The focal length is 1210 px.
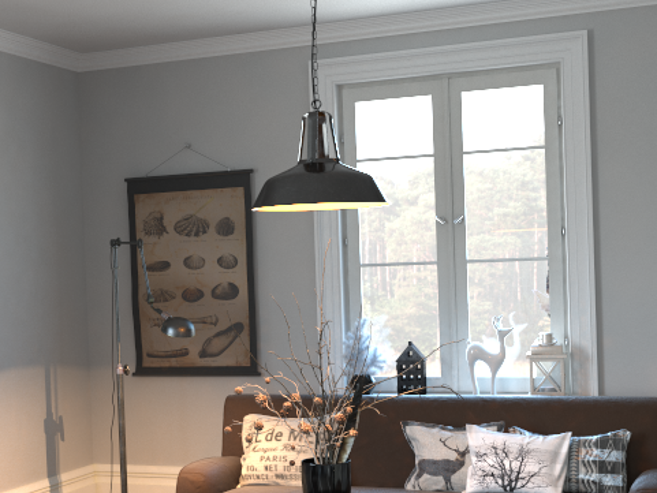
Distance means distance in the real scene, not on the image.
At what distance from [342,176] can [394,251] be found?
92.3 inches

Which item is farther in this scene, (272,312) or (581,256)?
(272,312)

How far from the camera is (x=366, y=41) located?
21.2 feet

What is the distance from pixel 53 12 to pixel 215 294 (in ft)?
5.85

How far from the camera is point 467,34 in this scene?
6301 millimetres

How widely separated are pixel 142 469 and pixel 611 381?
2.64 meters

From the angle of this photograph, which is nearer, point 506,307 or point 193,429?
point 506,307

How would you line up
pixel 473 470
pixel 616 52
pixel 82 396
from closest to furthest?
1. pixel 473 470
2. pixel 616 52
3. pixel 82 396

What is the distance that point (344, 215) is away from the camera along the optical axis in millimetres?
6563

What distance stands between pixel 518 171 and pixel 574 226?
403 millimetres

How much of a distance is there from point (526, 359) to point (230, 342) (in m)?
1.60

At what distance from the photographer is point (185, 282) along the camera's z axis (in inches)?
266

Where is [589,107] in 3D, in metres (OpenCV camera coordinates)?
(1.26, -0.67, 6.07)

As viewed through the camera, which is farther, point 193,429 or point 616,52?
point 193,429

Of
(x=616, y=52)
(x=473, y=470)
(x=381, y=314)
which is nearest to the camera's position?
(x=473, y=470)

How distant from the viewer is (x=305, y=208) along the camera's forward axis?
4.56 metres

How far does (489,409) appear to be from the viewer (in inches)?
222

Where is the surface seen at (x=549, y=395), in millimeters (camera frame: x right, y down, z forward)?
(1068, 725, 5975)

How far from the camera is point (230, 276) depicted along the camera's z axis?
6664 millimetres

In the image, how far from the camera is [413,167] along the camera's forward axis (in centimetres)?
643

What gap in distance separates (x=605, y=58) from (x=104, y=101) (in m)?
2.78

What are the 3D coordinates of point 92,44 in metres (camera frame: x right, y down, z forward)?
(-1.31, -1.12, 6.67)

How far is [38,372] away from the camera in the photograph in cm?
647
